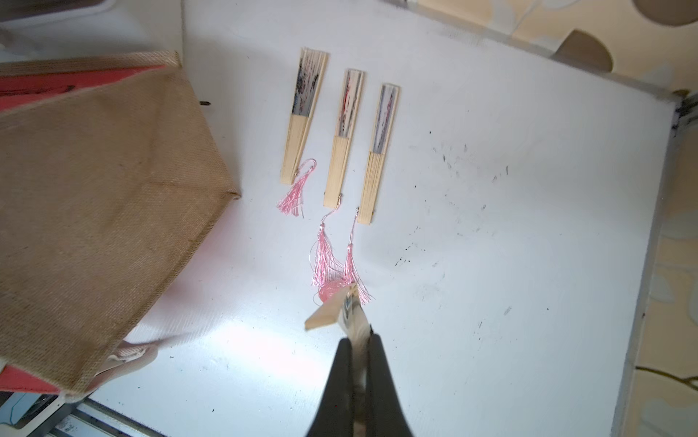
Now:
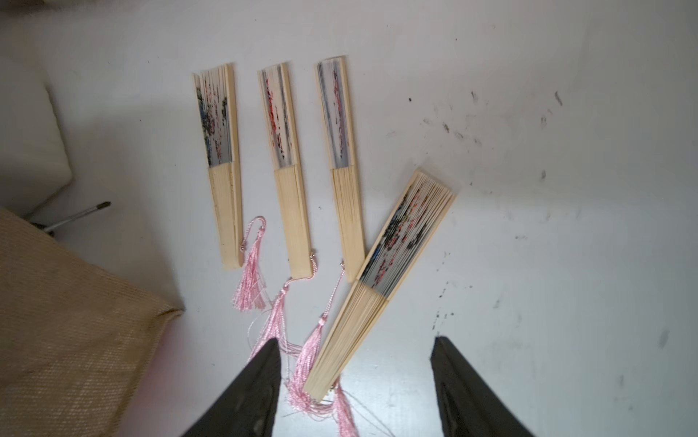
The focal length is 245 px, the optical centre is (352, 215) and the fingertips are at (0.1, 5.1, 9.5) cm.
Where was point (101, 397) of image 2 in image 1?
[194, 221]
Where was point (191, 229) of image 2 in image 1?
[264, 147]
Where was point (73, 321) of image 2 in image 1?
[198, 169]
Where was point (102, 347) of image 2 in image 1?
[200, 193]
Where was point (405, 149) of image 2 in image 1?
[416, 159]
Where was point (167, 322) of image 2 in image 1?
[232, 199]
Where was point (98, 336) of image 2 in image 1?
[201, 185]
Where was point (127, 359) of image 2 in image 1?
[208, 207]
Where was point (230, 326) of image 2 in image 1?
[270, 218]
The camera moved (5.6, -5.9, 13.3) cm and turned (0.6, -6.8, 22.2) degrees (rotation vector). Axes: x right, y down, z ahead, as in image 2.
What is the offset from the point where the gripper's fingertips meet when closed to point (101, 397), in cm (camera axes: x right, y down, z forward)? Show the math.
Same point in image 1: (194, 221)
Lens distortion: small
Without the rotation = (194, 221) rotated by (-0.6, 6.8, -22.2) degrees = (245, 273)
Shift in x = 245 - 101 = 144 px
Pixels from centre = 245 - 352 = -107 px
Depth = (focal length * move right - pixels from centre * move ahead) / shift = (245 * 5.6 - (-107) * 13.3) / 144 = (1372 - (-1423.1)) / 144 = 2795.1 / 144 = 19.4 cm
Right of the camera: about -19.9 cm
Down from the camera: about 13.5 cm
Offset = (right, down, depth) - fingertips = (-19.9, 13.5, 19.4) - (0.1, 5.1, 9.5) = (-20.0, 8.4, 9.9) cm
Between the fingers? no
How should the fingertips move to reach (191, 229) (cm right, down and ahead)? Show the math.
Same point in image 1: (264, 147)
Lens distortion: small
Without the rotation = (264, 147) rotated by (-0.6, 6.8, -22.2) degrees = (278, 184)
Shift in x = 278 - 191 = 87 px
Pixels from centre = 278 - 352 = -74 px
Depth = (focal length * move right - pixels from centre * move ahead) / shift = (245 * 5.6 - (-74) * 13.3) / 87 = (1372 - (-984.2)) / 87 = 2356.2 / 87 = 27.1 cm
Right of the camera = (x - centre x) * depth / focal length = (191 - 352) * 27.1 / 245 = -17.8 cm
Down from the camera = (y - centre y) * depth / focal length = (229 - 215) * 27.1 / 245 = 1.5 cm
Offset = (right, down, depth) - fingertips = (-17.8, 1.5, 27.1) - (0.1, 5.1, 9.5) = (-17.9, -3.6, 17.6) cm
Between the fingers? no
